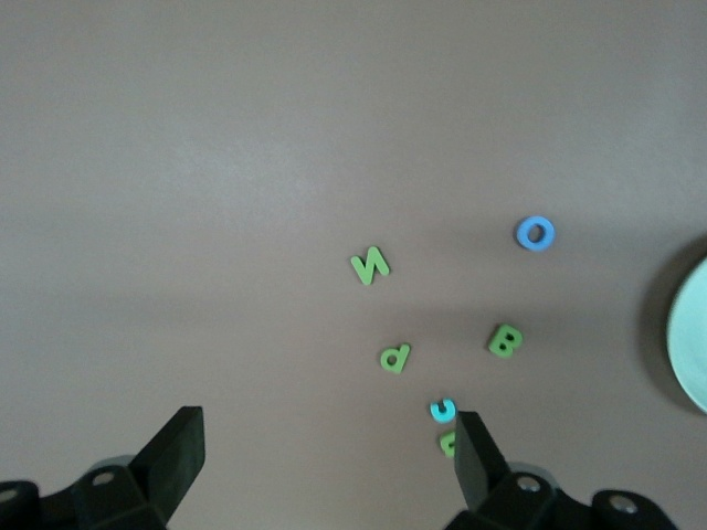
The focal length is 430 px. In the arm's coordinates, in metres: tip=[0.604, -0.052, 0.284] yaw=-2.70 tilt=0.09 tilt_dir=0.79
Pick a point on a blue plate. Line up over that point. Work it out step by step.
Blue plate: at (688, 314)
Spot straight below the gripper: (369, 298)
Gap right in the picture ≈ 0.309 m
Gap up in the picture ≈ -0.015 m
Picture right, in the arm's axes = (cos(yaw), sin(yaw)) = (cos(-2.70), sin(-2.70)) = (-0.904, -0.427)
Picture up, in the arm's axes = (-sin(yaw), cos(yaw)) = (0.427, -0.904)
Move = gap right · picture right + gap up · picture up = 0.309 · (-0.904, -0.427) + (-0.015) · (0.427, -0.904) = (-0.286, -0.118) m
Goal = tip + move = (0.604, -0.052) + (-0.286, -0.118) = (0.318, -0.170) m
Length of the move = √((-0.286)² + (-0.118)²) = 0.309 m
Already lined up (within 0.02 m)? 0.309 ≥ 0.02, so no
